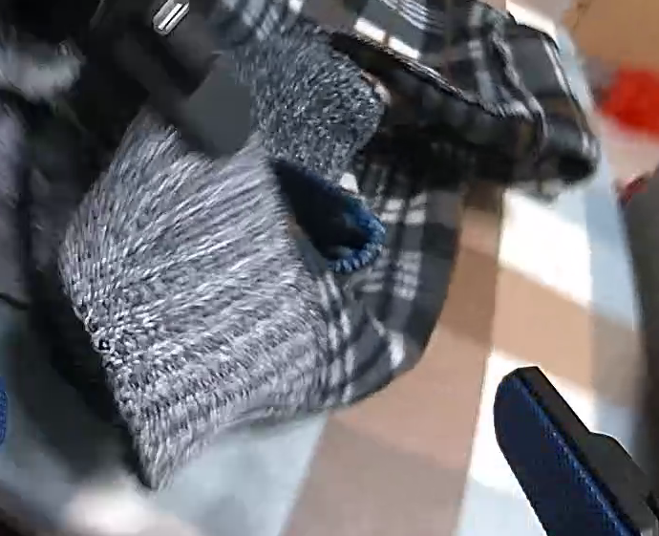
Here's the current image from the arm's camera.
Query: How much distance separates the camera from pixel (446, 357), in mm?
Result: Around 245 millimetres.
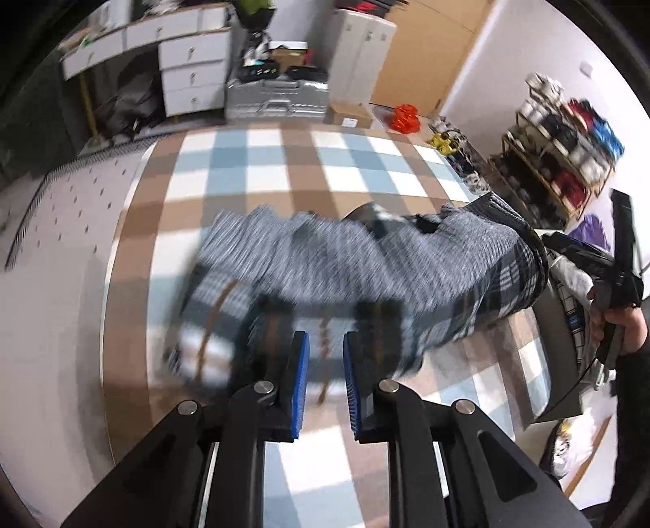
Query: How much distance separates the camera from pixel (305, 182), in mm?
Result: Around 357 millimetres.
